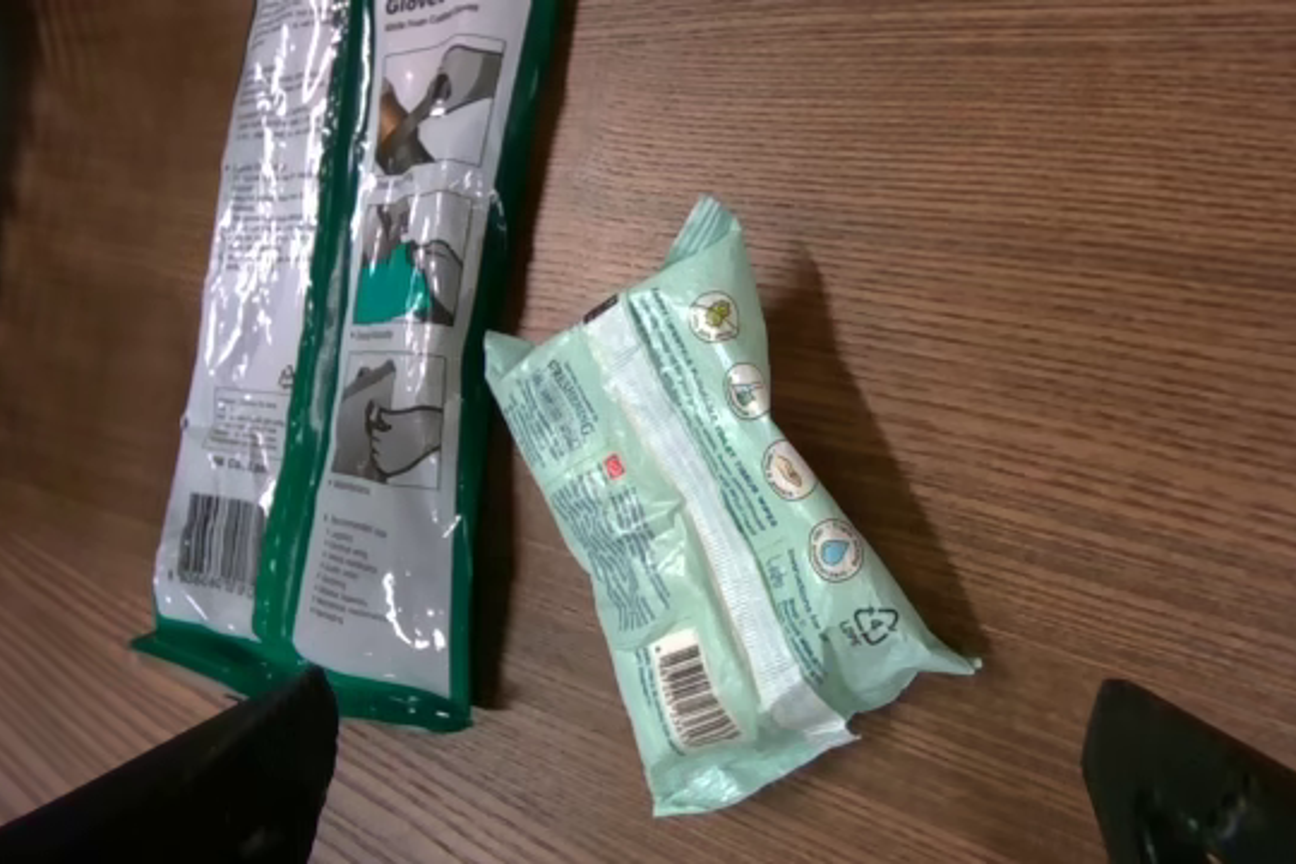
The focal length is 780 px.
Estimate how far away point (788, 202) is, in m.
0.202
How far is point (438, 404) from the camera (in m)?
0.221
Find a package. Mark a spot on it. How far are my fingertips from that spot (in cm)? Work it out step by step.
Where the fingertips would meet: pixel (708, 715), depth ≈ 9.5 cm
Package: pixel (769, 637), depth ≈ 16.7 cm
Ahead = object depth - fingertip depth = 16.7 - 9.5 = 7.2 cm
Right of the fingertips ≈ 1.3 cm
Down from the fingertips ≈ 1.0 cm
Distance = √(ahead² + right² + down²) = √(7.2² + 1.3² + 1.0²) = 7.4 cm
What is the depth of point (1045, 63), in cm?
17.9
